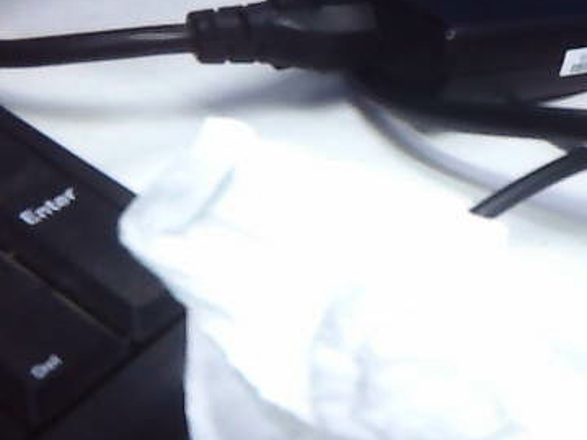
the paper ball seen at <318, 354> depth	4 in
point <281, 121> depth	7 in
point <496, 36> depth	7 in
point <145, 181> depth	7 in
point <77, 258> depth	5 in
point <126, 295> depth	4 in
